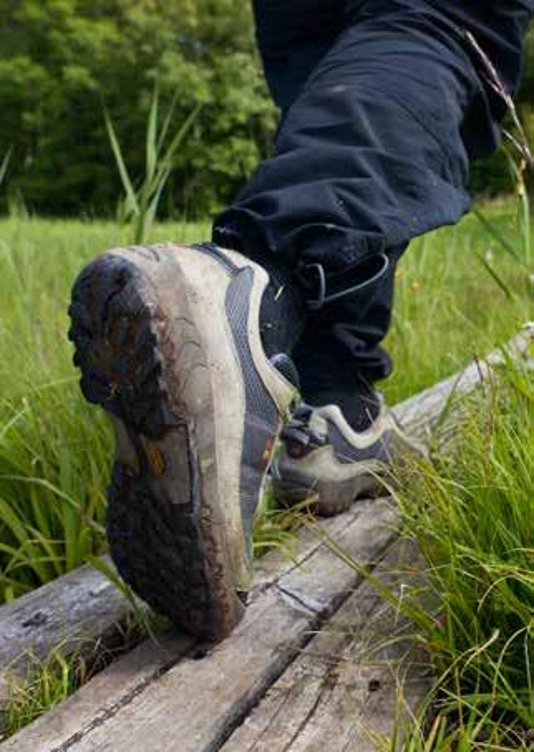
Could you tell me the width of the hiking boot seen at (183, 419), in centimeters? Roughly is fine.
12 centimeters
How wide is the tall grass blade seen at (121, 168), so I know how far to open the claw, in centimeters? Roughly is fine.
1 centimeter
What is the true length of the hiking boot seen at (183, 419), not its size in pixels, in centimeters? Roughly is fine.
28 centimeters
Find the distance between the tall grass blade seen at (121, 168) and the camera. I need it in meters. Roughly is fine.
1.64 meters
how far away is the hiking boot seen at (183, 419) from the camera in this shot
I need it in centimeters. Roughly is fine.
104 centimeters
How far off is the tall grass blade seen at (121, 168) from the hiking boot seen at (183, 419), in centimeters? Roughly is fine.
66 centimeters
